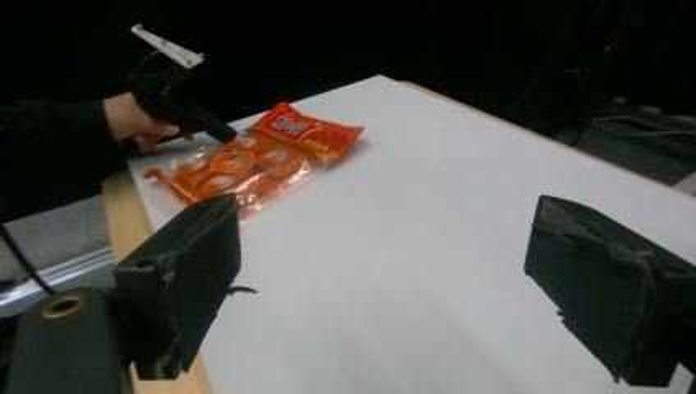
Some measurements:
| depth reading for the spot at pixel [151, 20] | 96.4 centimeters |
| depth of the packet located at [253, 161] | 46.8 centimeters |
| the spot at pixel [389, 164] camera depth | 47.9 centimeters |
| closer to camera (the spot at pixel [524, 110] vs the spot at pixel [462, 169]) | The spot at pixel [462, 169] |
| camera depth of the spot at pixel [514, 160] | 46.9 centimeters |
